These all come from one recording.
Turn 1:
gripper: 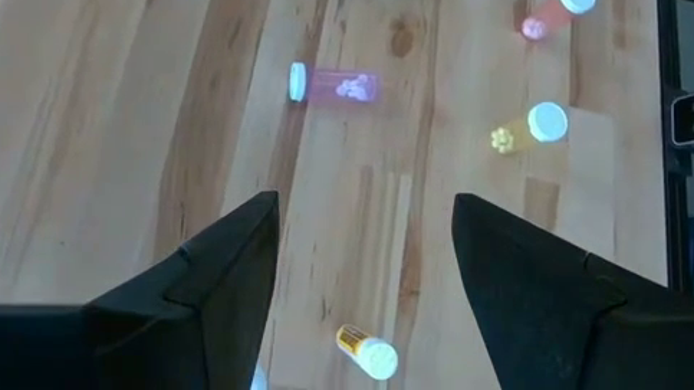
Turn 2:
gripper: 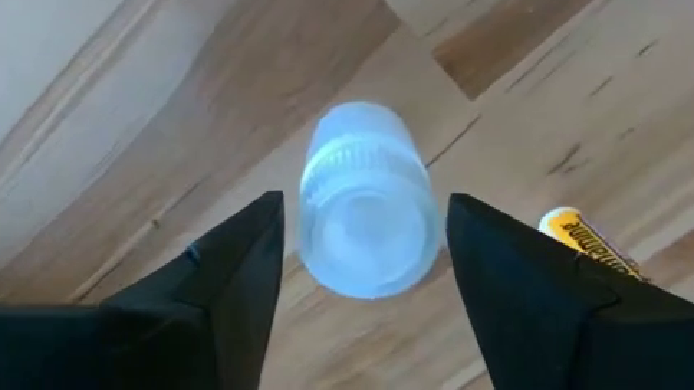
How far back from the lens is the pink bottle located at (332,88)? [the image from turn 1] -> 35.5 cm.
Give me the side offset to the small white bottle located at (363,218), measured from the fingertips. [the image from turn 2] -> Left by 0.3 cm.
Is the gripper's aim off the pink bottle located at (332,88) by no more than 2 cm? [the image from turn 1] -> No.
